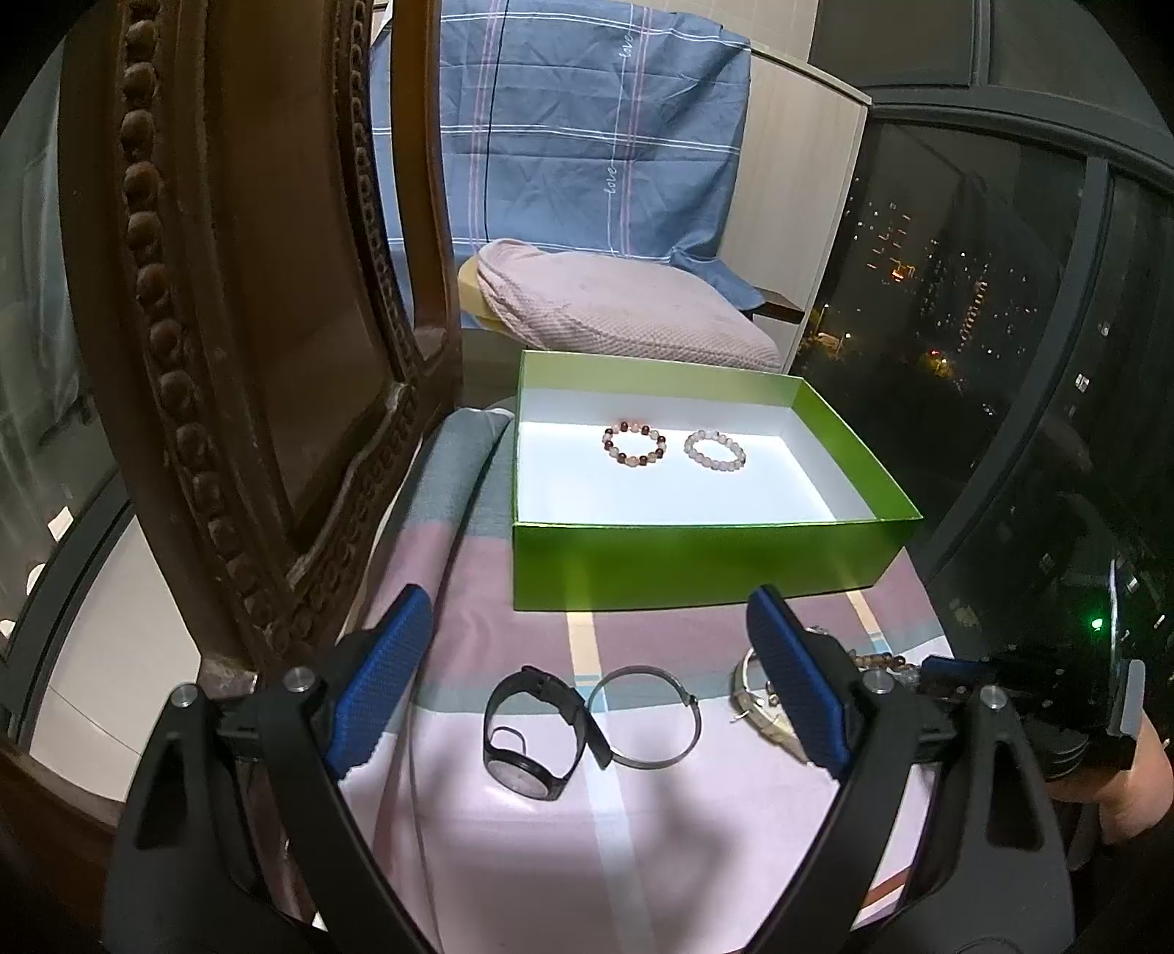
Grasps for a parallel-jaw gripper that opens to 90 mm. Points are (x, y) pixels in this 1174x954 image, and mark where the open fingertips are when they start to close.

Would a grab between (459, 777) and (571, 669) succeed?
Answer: Yes

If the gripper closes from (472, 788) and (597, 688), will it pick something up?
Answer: Yes

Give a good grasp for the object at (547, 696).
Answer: [[473, 771], [595, 701]]

